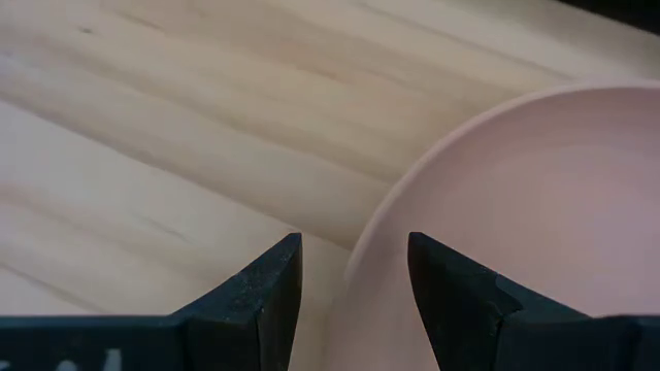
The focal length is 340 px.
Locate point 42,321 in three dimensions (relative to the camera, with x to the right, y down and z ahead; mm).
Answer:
(-30, 14, 35)

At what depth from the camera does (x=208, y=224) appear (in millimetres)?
125

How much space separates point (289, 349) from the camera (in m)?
0.09

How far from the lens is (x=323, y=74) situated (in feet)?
0.45

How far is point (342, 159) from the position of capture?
130 mm

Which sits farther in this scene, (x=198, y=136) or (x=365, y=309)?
(x=198, y=136)

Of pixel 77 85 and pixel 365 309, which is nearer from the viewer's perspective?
pixel 365 309

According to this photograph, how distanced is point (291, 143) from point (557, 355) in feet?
0.34

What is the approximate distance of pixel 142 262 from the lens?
123mm

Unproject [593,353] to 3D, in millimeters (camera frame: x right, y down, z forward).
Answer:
(33, 21, 42)

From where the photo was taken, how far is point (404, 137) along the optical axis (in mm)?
132

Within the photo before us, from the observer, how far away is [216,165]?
0.428 feet

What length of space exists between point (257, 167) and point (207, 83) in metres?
0.04

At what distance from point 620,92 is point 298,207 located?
0.395ft

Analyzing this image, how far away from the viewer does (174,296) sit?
0.12m

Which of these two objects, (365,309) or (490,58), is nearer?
(365,309)

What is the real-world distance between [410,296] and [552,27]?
12.9 cm

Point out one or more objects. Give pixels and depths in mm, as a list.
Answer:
- pink plate (536,227): 115 mm
